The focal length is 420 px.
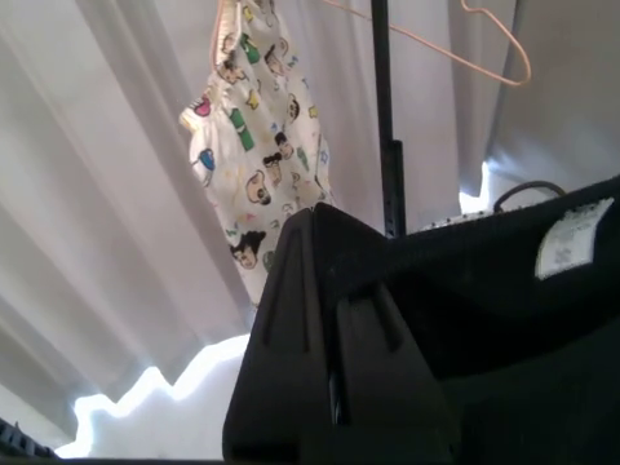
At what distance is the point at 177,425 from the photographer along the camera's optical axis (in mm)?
1138

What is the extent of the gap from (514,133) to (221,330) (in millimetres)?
1270

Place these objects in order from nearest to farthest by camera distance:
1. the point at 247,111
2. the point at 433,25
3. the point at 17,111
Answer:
1. the point at 247,111
2. the point at 17,111
3. the point at 433,25

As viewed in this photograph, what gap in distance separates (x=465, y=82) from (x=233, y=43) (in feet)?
3.429

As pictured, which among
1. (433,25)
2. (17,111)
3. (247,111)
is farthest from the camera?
(433,25)

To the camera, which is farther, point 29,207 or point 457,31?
point 457,31

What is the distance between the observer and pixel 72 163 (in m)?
0.959

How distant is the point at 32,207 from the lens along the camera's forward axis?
960 millimetres

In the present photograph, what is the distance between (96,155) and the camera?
0.971 metres

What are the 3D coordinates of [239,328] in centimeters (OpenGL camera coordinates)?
(-23.0, -31.2, -134.0)

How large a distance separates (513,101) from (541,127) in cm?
13.6

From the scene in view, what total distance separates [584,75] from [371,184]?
728mm

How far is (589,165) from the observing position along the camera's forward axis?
1438mm

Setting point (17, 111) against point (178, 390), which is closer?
point (17, 111)

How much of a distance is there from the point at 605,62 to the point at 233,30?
1.250m

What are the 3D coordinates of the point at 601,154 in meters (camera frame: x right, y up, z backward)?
(0.920, 0.248, -1.395)

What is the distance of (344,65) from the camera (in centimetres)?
108.6

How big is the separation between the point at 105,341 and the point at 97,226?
0.400m

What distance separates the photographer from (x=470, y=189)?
1.694m

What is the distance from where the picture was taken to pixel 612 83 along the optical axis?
129.1cm

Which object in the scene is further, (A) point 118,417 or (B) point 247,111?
(A) point 118,417

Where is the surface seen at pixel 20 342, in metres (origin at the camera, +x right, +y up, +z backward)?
(-0.817, -0.312, -1.110)

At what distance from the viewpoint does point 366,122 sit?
1190 mm
